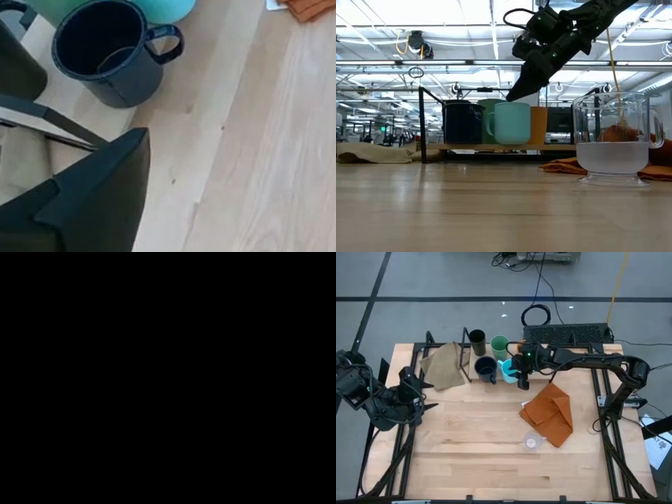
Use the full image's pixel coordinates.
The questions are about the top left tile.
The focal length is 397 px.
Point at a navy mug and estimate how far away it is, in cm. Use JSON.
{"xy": [110, 53], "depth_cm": 48.0}
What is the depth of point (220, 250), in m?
0.41
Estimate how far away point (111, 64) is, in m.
0.49
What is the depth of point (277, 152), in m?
0.46
